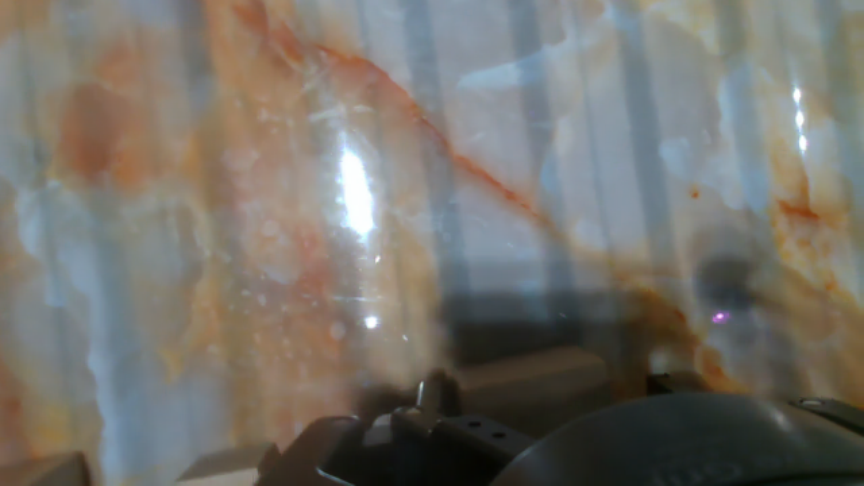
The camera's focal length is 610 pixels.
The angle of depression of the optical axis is 87 degrees.
